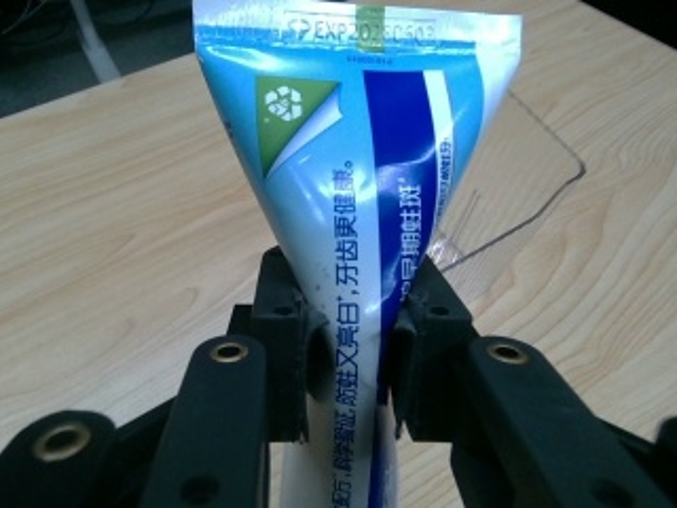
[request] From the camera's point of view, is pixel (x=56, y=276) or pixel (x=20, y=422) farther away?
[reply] Pixel (x=56, y=276)
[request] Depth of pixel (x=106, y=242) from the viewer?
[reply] 29.6 centimeters
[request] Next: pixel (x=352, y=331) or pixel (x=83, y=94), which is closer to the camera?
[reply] Pixel (x=352, y=331)
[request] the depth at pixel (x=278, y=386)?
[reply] 7.9 centimeters
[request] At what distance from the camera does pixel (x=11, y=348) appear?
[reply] 25.0 centimeters
